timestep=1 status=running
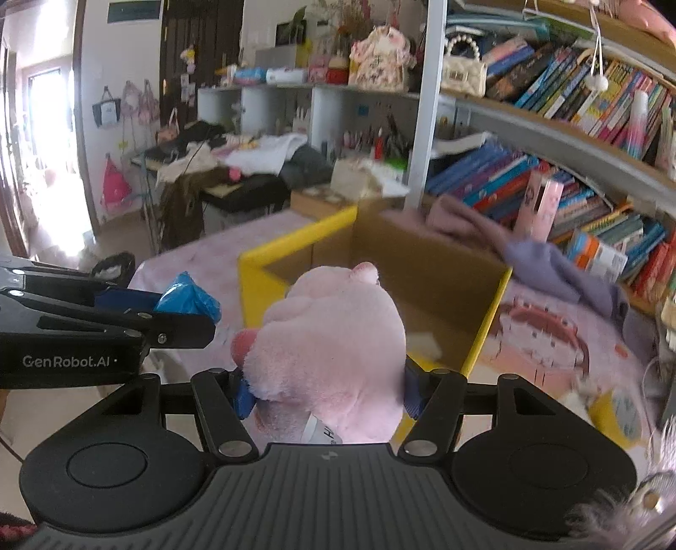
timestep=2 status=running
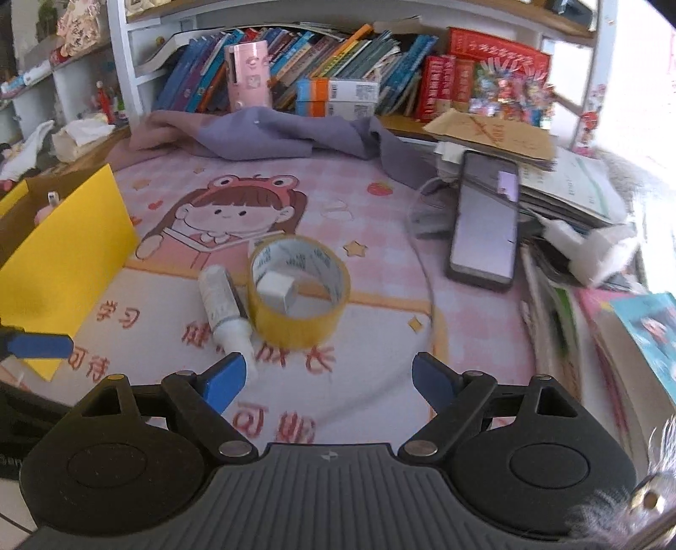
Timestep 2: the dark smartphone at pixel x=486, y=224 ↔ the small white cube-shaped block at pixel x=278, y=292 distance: 8.9 inches
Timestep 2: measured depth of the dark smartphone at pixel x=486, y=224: 11.9 inches
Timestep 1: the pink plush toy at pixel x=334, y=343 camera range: 4.0 inches
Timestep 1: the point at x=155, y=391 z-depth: 3.0 inches
